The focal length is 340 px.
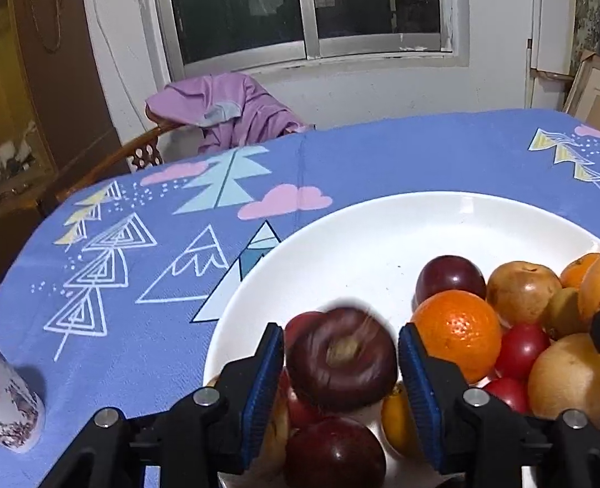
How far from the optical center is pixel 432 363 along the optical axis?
0.292 feet

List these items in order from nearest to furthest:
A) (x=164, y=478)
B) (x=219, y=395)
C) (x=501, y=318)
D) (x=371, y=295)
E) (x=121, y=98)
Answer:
(x=164, y=478) → (x=219, y=395) → (x=501, y=318) → (x=371, y=295) → (x=121, y=98)

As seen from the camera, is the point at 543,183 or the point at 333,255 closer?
the point at 333,255

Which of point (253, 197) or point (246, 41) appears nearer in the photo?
point (253, 197)

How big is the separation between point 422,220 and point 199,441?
0.207m

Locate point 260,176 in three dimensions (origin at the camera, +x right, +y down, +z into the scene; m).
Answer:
(-0.043, -0.072, 0.360)

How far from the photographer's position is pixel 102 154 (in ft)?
3.436

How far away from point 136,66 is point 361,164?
1.115 meters

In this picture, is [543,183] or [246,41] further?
[246,41]

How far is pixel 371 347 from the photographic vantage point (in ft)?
0.348

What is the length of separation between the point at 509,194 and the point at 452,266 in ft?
0.563

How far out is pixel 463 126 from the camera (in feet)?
1.298

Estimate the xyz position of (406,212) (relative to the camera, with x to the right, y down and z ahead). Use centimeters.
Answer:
(7.4, -2.2, 23.1)

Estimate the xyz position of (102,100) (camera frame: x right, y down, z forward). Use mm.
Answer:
(-759, -534, 1055)

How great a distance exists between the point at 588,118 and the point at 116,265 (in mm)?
1489

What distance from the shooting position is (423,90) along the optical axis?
1.126 meters

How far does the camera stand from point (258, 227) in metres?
0.292

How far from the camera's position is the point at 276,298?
193 millimetres

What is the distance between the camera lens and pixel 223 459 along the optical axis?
0.213 feet

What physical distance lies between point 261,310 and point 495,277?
129 mm

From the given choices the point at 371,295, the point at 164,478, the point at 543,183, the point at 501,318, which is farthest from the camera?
the point at 543,183

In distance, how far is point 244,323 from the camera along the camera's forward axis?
174 mm

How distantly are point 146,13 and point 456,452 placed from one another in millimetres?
1380
